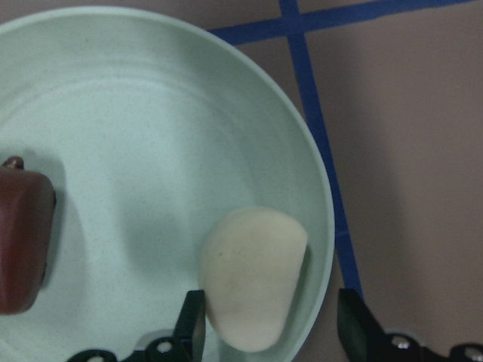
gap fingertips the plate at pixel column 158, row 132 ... 4 inches.
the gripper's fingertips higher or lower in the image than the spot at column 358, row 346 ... Higher.
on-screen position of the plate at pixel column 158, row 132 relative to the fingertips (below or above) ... Above.
